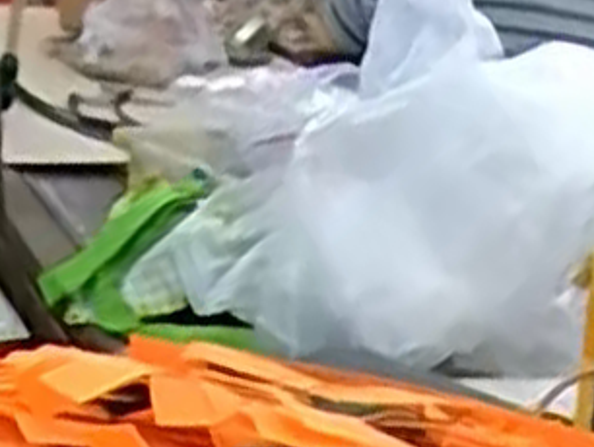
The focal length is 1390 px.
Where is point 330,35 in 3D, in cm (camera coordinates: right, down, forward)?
(4.8, -26.0, 196.2)

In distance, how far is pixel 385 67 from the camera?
885mm

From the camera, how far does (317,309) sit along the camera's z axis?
774 mm

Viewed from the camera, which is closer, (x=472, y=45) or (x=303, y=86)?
(x=472, y=45)

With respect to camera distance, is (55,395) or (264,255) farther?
(264,255)

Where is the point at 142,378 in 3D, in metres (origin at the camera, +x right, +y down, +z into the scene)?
(-0.053, 0.053, 0.479)

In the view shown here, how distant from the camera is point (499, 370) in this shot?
824 mm

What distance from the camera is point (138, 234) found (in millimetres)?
885

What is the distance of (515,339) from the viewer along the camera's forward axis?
2.672 ft

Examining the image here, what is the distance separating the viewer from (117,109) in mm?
1510

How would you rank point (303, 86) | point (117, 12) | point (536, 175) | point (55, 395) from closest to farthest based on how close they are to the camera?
point (55, 395) → point (536, 175) → point (303, 86) → point (117, 12)

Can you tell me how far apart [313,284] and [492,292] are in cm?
10.5

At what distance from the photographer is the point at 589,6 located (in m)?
1.841

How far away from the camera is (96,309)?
2.861ft

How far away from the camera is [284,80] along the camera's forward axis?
4.139 ft

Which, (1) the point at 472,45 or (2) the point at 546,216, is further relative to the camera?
(1) the point at 472,45

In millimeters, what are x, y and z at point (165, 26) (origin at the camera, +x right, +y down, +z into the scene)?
(-157, -235, 1692)

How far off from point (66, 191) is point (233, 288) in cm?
37.4

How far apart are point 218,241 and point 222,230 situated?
0.034 feet

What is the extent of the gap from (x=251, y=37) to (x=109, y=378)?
1570mm

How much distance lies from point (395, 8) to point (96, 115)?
25.91 inches

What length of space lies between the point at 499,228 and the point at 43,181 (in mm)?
497

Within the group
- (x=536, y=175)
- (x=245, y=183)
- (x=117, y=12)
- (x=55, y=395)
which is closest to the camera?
(x=55, y=395)
